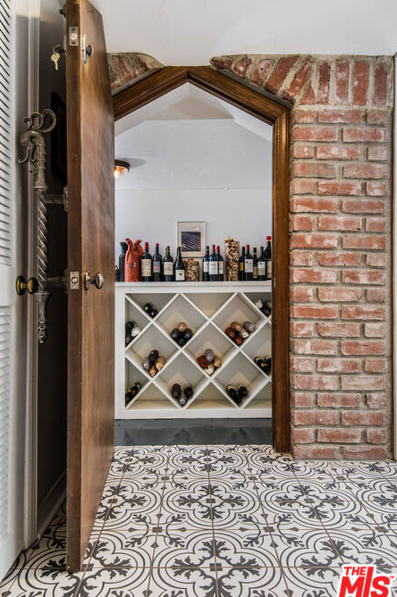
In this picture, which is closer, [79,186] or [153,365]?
[79,186]

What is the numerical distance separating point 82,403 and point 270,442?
136 cm

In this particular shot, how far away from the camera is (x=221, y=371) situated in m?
3.04

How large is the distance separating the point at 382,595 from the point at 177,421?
176 cm

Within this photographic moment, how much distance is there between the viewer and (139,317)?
3076 millimetres

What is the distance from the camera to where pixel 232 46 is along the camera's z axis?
1736 millimetres

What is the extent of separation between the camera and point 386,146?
185 cm

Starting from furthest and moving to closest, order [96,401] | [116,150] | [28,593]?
[116,150] > [96,401] > [28,593]

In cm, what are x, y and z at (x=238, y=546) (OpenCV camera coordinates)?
(13, 79, 122)

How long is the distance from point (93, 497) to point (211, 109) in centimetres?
195

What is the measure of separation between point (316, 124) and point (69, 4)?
120cm

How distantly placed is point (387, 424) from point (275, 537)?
2.97 ft

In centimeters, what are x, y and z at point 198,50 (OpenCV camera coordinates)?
(0, -114, 174)

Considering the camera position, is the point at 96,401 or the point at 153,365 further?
the point at 153,365

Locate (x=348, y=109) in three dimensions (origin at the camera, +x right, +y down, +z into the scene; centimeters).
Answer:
(72, -91, 182)

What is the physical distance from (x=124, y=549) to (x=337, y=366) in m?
1.20

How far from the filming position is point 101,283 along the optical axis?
1.21 meters

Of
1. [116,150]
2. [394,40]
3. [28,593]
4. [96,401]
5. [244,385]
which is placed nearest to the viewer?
[28,593]

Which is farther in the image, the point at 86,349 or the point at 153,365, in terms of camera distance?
the point at 153,365

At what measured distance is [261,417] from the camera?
2.79 m

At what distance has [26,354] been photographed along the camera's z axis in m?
1.21

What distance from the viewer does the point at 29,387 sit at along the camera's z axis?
121 cm

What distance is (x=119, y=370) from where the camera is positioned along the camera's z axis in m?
2.74
